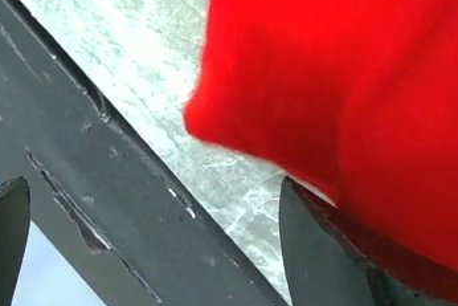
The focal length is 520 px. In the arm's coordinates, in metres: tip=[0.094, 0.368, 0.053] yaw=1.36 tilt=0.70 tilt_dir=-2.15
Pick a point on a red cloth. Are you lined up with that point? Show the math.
Red cloth: at (393, 49)
Spot straight below the gripper: (214, 137)
Gap right in the image ≈ 0.045 m
Gap up in the image ≈ 0.046 m
Image right, in the arm's axes = (cos(yaw), sin(yaw)) = (cos(1.36), sin(1.36)) = (0.209, 0.978)
Image up, in the arm's axes = (-sin(yaw), cos(yaw)) = (-0.978, 0.209)
Move = gap right × image right + gap up × image up = 0.045 × (0.209, 0.978) + 0.046 × (-0.978, 0.209) = (-0.036, 0.054) m
New position = tip + move = (0.094, 0.368) + (-0.036, 0.054) = (0.058, 0.422) m
Length of the move = √((-0.036)² + 0.054²) = 0.065 m
Lined up (within 0.02 m)? 0.065 ≥ 0.02, so no
